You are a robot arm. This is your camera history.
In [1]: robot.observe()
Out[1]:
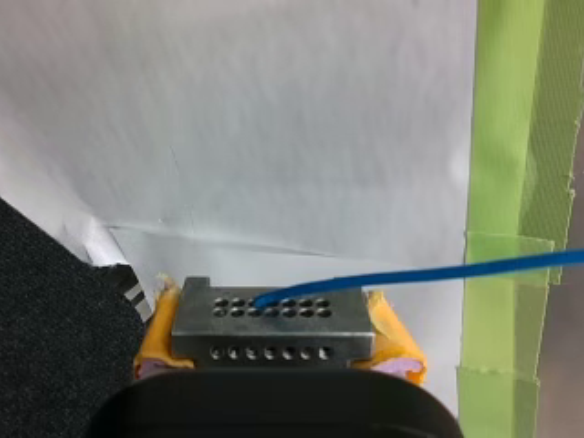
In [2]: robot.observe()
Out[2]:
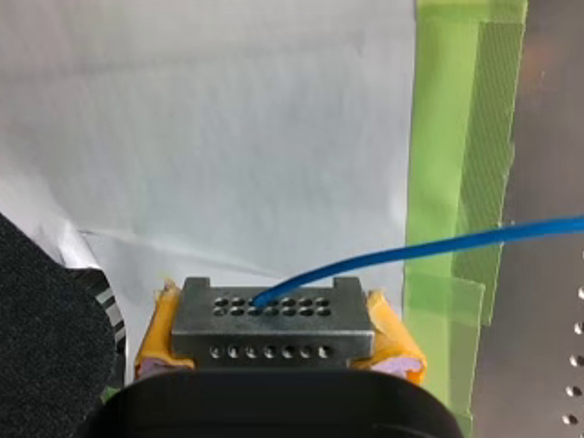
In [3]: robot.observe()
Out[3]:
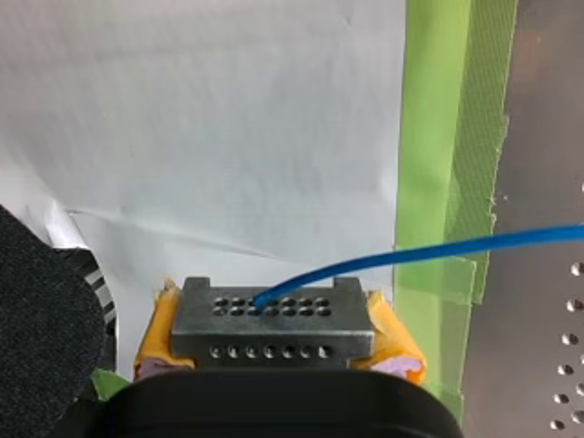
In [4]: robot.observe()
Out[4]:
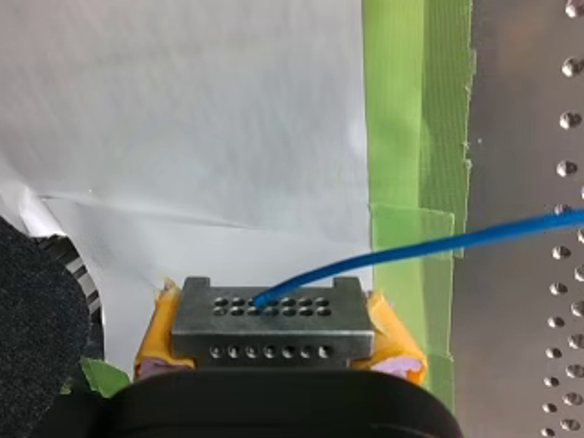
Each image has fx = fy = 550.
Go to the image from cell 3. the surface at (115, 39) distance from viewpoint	308 mm
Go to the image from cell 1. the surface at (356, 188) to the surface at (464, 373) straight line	129 mm
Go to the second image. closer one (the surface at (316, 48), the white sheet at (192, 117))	the surface at (316, 48)
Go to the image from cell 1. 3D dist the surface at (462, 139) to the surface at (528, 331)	112 mm
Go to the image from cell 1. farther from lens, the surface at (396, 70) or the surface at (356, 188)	the surface at (356, 188)
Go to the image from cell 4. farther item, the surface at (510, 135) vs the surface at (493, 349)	the surface at (493, 349)
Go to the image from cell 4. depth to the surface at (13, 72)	343 mm
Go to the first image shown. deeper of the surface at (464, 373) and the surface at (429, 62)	the surface at (464, 373)
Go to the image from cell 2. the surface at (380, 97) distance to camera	250 mm
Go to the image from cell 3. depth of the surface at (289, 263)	331 mm
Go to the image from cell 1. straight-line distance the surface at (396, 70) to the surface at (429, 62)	15 mm
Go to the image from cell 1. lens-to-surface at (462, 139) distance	256 mm
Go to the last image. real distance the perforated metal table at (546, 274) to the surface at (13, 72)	325 mm
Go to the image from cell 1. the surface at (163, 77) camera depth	323 mm
